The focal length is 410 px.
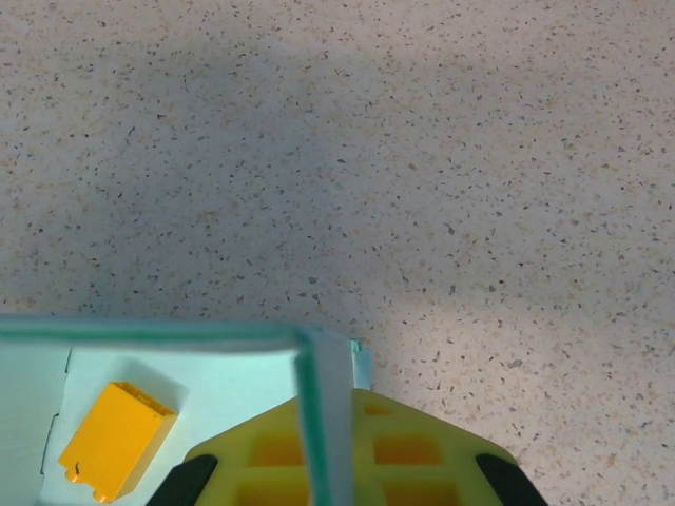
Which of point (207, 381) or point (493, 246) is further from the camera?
point (493, 246)

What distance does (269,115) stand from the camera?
0.241 m

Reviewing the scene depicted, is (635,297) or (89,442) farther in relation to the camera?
(635,297)

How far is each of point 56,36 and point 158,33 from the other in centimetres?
6.5

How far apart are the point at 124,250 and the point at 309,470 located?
197 millimetres

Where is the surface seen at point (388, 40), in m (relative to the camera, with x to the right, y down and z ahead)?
(0.031, -0.134, 0.254)

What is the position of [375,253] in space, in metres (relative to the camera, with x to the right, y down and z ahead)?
(0.019, -0.002, 0.218)

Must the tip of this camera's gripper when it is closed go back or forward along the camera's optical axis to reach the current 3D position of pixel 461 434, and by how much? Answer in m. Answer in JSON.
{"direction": "back", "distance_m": 0.024}

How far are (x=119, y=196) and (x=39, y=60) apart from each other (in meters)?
0.111

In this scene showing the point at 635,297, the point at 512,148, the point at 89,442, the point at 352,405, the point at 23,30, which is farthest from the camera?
the point at 23,30

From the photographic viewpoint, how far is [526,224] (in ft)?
0.728

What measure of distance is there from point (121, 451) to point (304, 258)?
12.0 cm

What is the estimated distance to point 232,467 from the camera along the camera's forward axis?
61 mm

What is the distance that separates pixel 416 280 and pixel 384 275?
1.7 cm

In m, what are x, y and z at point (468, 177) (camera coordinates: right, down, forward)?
(0.072, -0.044, 0.229)

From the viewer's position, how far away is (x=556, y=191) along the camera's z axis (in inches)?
8.93

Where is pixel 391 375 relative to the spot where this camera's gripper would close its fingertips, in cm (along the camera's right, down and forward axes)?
(2.4, 2.3, 10.9)

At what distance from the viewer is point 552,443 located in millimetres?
193

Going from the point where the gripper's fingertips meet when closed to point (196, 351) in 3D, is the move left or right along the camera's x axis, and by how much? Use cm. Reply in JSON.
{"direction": "left", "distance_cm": 6.9}

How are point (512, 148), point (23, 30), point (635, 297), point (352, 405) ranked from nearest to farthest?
point (352, 405) → point (635, 297) → point (512, 148) → point (23, 30)

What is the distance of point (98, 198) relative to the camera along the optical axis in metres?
0.228

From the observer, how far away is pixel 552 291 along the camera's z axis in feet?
0.695

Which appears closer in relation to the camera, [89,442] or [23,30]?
[89,442]

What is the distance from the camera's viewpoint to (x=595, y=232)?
22.0 cm

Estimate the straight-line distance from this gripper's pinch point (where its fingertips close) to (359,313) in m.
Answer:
0.117

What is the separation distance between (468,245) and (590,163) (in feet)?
0.286

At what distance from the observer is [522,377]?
0.201 meters
